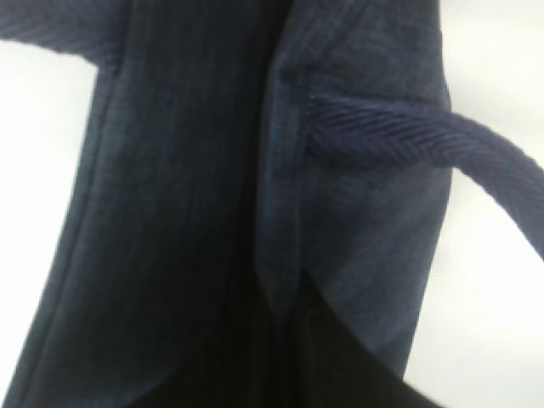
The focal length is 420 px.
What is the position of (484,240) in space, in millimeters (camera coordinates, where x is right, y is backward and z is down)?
(123, -244, 29)

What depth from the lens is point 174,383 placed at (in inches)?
2.65

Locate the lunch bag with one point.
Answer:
(170, 212)

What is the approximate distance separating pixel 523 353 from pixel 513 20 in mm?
189

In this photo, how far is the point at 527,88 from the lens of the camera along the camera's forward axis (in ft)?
0.745

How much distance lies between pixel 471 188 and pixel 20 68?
294mm

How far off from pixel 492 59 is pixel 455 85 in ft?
0.074

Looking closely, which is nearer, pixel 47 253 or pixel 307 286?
pixel 307 286

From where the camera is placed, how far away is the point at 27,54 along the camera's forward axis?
0.278 m

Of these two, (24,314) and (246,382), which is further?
(24,314)

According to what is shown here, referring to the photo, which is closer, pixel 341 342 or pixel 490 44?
pixel 341 342

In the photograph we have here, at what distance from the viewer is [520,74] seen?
8.92 inches

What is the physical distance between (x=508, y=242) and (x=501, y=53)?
0.105 metres

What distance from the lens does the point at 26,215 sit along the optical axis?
30.2cm

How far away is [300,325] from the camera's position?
3.44 inches

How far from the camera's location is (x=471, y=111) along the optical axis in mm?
234

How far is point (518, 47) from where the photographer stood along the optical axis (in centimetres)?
22.5

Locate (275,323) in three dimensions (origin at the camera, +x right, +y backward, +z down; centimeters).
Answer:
(0.1, -9.8, 3.1)
